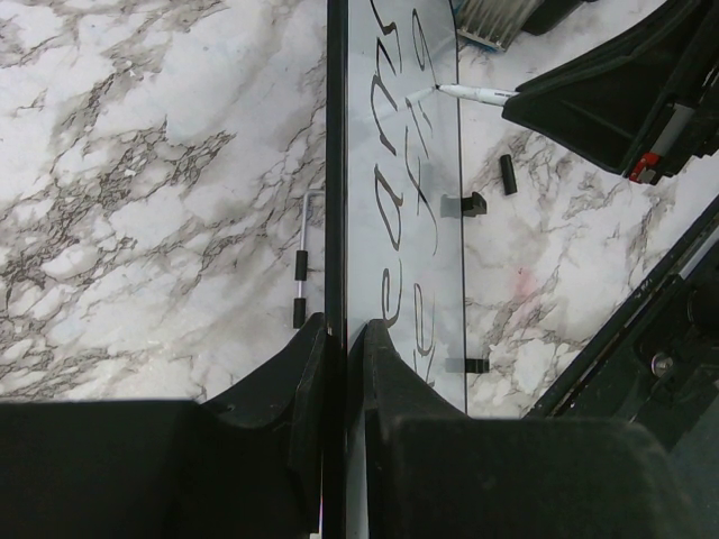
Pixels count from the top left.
<question>Give me the direct distance from point (671, 271) to point (382, 317). (in centimetres) Just the number.</question>
<answer>48.2</answer>
<question>How far into the scene is point (35, 436), counting from the camera in centimetres? Just the number.</question>
<answer>3.3</answer>
<question>Can you tell how far point (631, 44) is from the camera in centimetres? Just the number.</question>
<answer>22.0</answer>
<question>Estimate the depth separation of point (296, 172) relative to point (382, 317). (in centimetres) Just the number.</question>
<answer>23.1</answer>
<question>How far does the camera sit from point (23, 334) in centimetres? Just the number.</question>
<answer>32.8</answer>
<question>how far away is point (169, 88) from the camera in this shot
(in centimetres) Just the number.</question>
<answer>37.3</answer>
<question>distance camera point (671, 271)
(in centimetres) Just the number.</question>
<answer>49.7</answer>
<question>Say how far point (631, 44) is from point (296, 172). (in centimetres) Just the number.</question>
<answer>26.3</answer>
